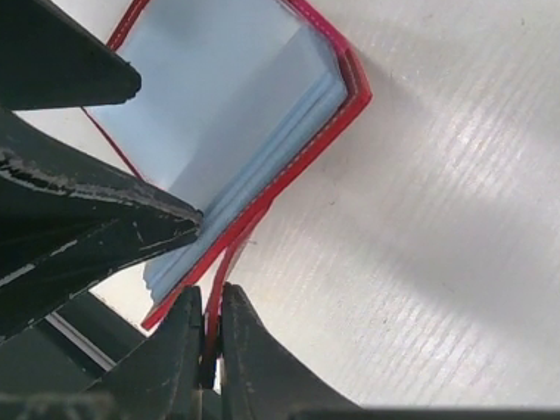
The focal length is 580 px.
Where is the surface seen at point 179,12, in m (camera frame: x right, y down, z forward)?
(-0.042, -0.081, 0.236)

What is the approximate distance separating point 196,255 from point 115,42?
13.2cm

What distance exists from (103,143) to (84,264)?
4.80 inches

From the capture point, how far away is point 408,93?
0.690 feet

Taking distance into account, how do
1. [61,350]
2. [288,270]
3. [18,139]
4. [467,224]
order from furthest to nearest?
[61,350] > [288,270] > [467,224] > [18,139]

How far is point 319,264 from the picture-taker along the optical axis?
9.03 inches

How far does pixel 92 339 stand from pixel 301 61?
17.6 centimetres

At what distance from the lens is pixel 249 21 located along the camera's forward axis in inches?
8.81

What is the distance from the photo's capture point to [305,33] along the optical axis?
218mm

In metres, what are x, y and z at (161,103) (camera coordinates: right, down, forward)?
(-0.051, -0.045, 0.242)

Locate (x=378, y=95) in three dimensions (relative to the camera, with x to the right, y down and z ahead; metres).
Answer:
(0.035, -0.041, 0.215)

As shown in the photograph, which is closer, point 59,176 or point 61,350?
point 59,176

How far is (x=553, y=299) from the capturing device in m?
0.197

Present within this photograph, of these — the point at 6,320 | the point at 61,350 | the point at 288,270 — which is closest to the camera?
the point at 6,320

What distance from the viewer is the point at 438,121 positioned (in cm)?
20.7

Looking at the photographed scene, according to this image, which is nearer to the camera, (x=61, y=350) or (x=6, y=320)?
(x=6, y=320)

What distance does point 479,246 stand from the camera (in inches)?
8.06

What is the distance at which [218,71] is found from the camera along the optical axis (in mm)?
230

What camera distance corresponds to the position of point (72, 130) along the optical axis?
0.272 m

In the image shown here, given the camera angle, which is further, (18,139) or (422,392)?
(422,392)

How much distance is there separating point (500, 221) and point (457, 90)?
0.047m

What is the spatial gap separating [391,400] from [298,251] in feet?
0.220
